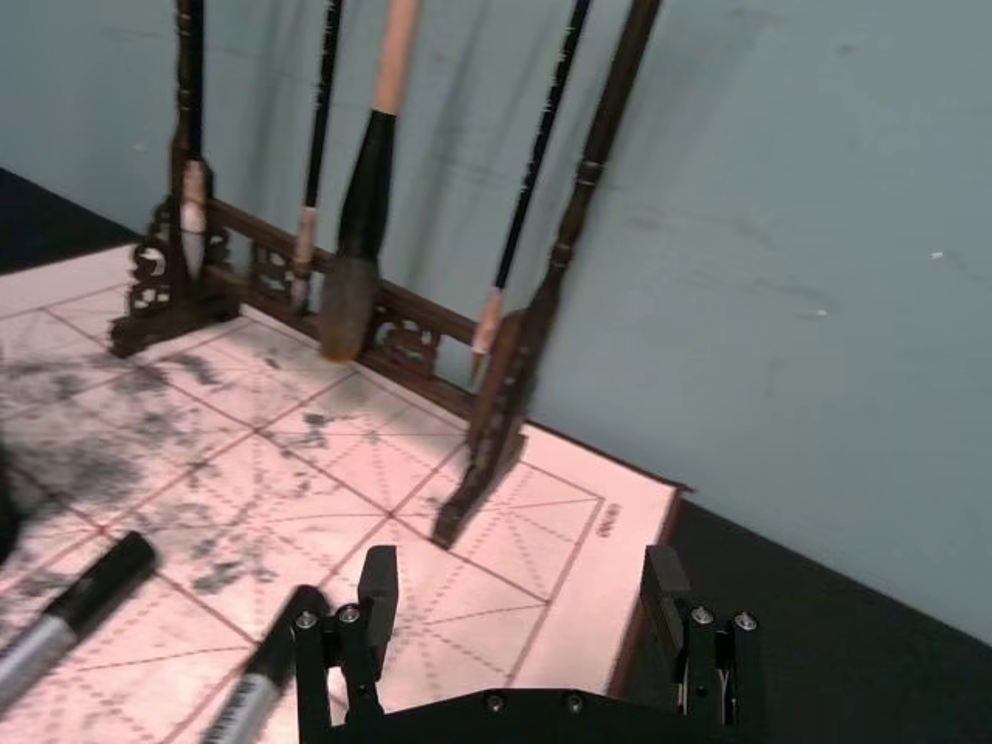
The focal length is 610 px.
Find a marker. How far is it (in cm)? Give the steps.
Pixel: (109, 582)
Edges: (50, 603), (83, 639)
Size in pixels = √((83 − 50)² + (639 − 603)²) = 49 px
True size ≈ 1.9 cm
Depth = focal length × true size / size in pixels = 610 × 1.9 / 49 = 23.7 cm
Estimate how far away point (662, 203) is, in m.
0.38
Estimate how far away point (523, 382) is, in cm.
31.9
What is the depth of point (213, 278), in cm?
40.1
